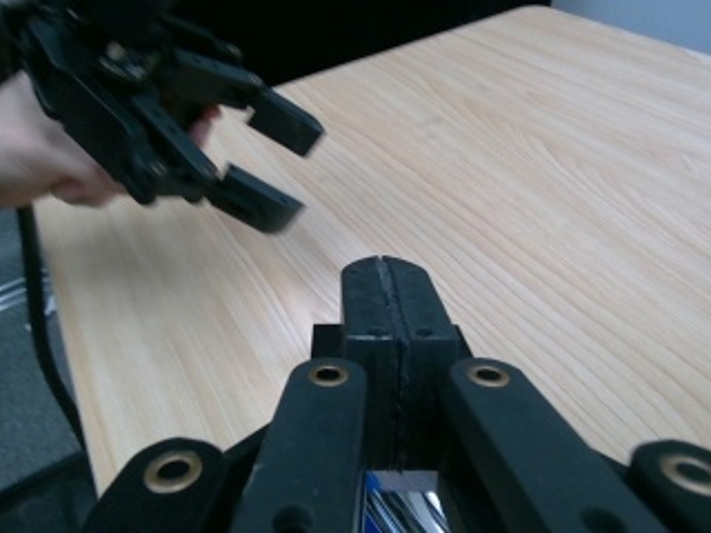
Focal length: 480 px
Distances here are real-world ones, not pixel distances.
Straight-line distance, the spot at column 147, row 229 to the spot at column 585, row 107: 36.4 centimeters.
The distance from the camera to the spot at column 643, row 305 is 26.1 centimeters.
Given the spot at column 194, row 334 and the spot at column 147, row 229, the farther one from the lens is the spot at column 147, row 229.
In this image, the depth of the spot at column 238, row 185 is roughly 21.2 centimeters.
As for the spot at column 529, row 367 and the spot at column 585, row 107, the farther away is the spot at column 585, row 107.
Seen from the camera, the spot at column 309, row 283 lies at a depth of 28.6 centimeters.
